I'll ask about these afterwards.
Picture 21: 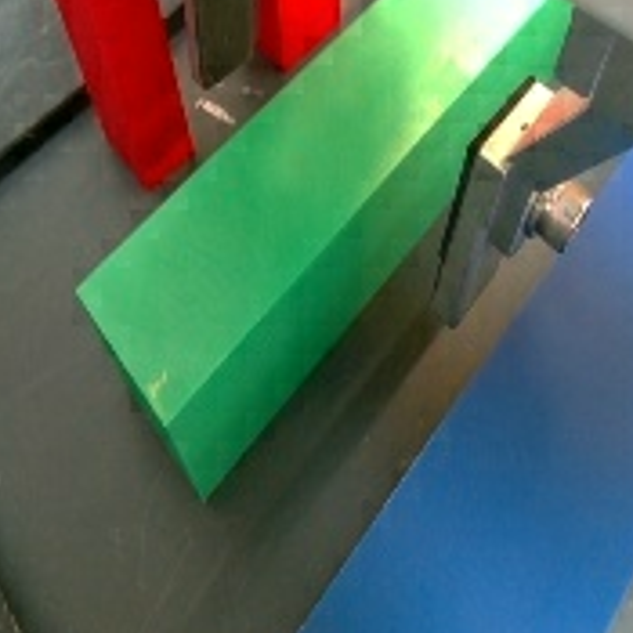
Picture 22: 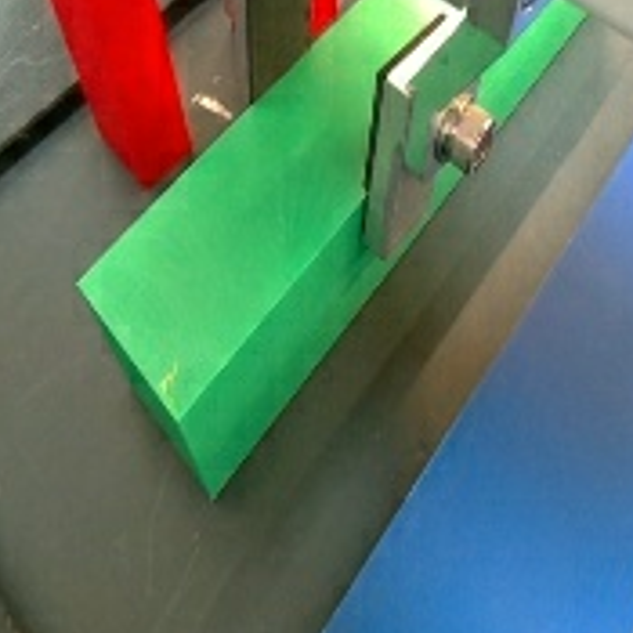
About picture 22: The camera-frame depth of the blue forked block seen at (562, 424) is 0.11 m.
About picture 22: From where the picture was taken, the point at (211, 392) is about 0.12 m away.
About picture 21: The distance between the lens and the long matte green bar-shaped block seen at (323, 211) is 0.14 m.
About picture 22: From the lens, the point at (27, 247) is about 0.18 m away.
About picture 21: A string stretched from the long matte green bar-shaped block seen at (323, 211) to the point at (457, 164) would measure 0.06 m.
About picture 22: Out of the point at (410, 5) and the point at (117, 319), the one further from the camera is the point at (410, 5).
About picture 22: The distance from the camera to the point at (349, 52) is 0.15 m.
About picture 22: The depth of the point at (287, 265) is 0.13 m.
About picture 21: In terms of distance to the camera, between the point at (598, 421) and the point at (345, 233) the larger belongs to the point at (345, 233).
